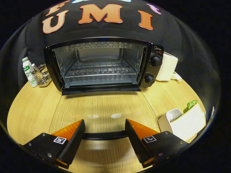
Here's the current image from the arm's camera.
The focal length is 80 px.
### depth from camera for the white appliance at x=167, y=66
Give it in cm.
29.7 centimeters

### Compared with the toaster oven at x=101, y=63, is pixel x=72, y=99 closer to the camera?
yes

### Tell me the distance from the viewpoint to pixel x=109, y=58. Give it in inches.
15.3 inches

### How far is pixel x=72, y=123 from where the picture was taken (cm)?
15.7 centimeters

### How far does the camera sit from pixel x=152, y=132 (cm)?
8.5 centimeters

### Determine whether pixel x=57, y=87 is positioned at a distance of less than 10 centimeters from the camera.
no

